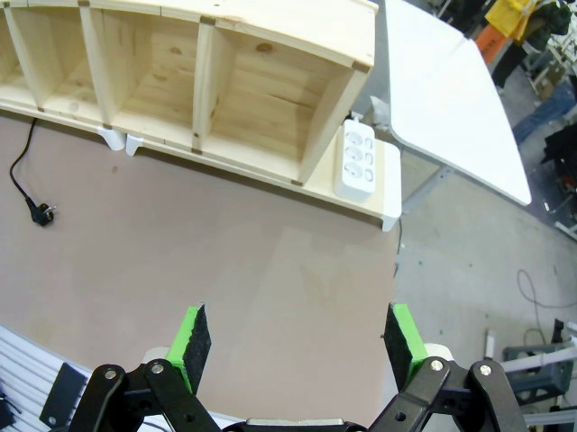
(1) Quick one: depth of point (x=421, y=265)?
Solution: 179.4 cm
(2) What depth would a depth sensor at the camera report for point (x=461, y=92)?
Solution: 108.8 cm
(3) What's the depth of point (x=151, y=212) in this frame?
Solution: 55.1 cm
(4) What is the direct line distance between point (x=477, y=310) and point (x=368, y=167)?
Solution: 168.5 cm
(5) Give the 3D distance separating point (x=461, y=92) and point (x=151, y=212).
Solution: 117.9 cm
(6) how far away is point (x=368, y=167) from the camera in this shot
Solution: 61.1 cm
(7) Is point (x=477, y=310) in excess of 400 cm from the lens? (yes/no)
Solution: no
